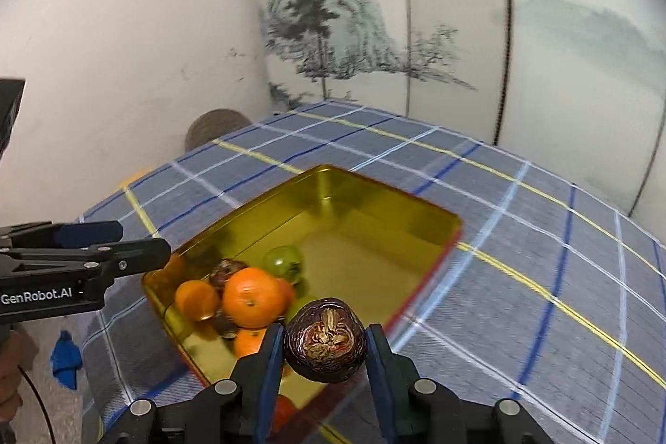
If the arm picks up objects in order from the right of the image to the left, which does it grab first, the dark brown wrinkled fruit at (324, 345) or the smaller orange at (196, 298)?
Answer: The dark brown wrinkled fruit
Turn the photo upside down with a half-turn. Is the smaller orange at (196, 298) then to the left or right of the dark brown wrinkled fruit at (324, 345)?
Answer: Right
If the smaller orange at (196, 298) and the dark brown wrinkled fruit at (324, 345) were towed in a line straight toward the camera, would the smaller orange at (196, 298) be in front?
Answer: No
